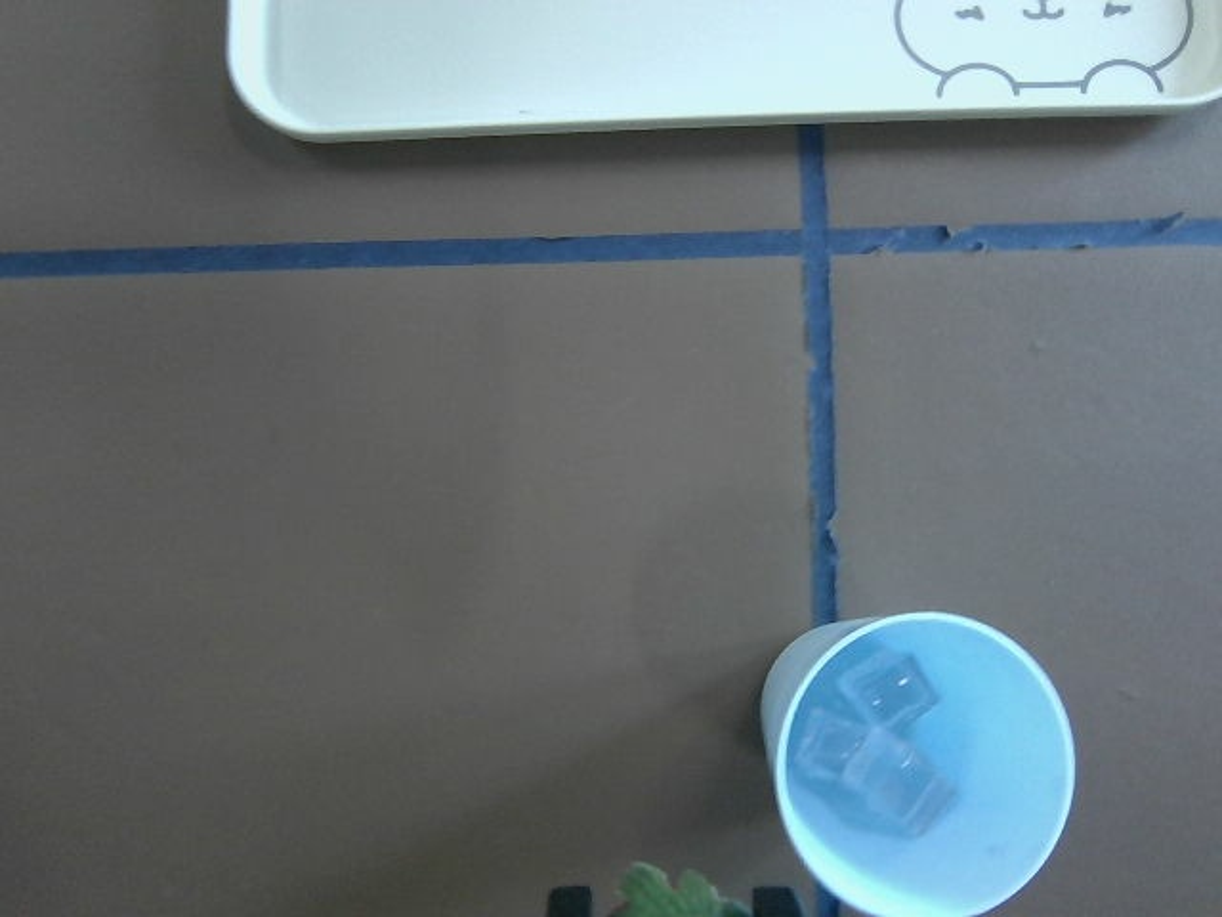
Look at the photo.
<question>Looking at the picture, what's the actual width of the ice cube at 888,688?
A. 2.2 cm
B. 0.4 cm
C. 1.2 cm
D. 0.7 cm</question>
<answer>A.</answer>
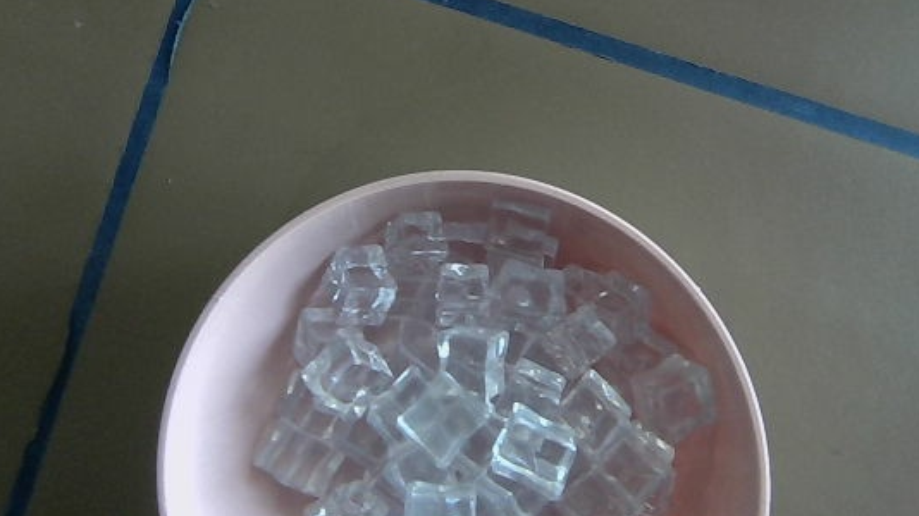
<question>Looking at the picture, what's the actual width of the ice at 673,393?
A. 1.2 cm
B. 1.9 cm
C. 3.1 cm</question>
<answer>C.</answer>
